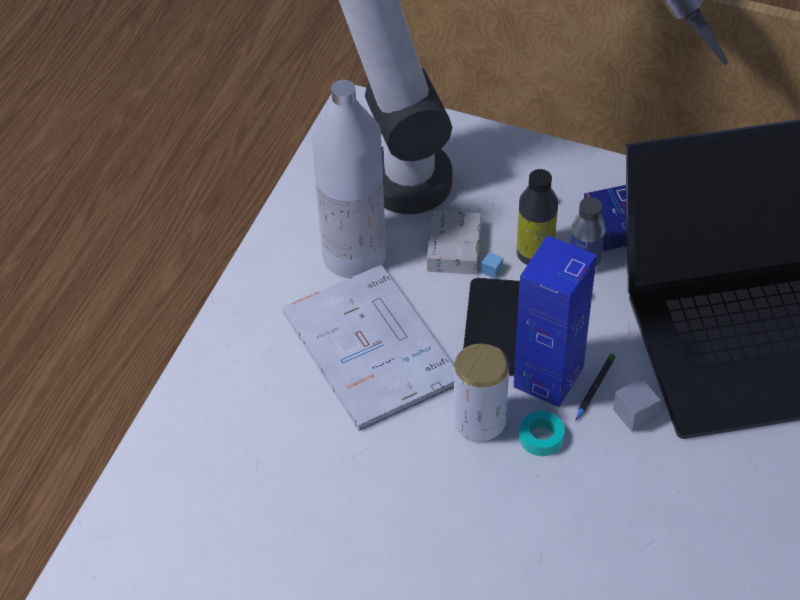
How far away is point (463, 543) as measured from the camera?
1888mm

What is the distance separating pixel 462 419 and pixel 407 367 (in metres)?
0.123

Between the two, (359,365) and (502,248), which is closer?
(359,365)

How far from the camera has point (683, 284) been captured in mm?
2117

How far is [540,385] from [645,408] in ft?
0.442

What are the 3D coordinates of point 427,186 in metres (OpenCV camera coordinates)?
(0.038, -0.159, 2.210)

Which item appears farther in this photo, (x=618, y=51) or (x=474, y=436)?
(x=618, y=51)

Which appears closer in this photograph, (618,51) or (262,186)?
(618,51)

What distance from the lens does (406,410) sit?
2.012 meters

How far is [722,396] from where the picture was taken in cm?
200.1

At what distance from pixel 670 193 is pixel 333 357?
0.485 metres

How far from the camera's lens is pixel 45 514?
9.901 feet

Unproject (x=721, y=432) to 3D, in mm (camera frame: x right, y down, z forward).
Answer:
(402, 166, 1977)

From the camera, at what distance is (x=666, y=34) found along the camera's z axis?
2.399 meters

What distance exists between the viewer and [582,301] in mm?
1902

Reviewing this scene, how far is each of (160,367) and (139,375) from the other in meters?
0.045

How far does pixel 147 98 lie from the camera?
373.9 cm
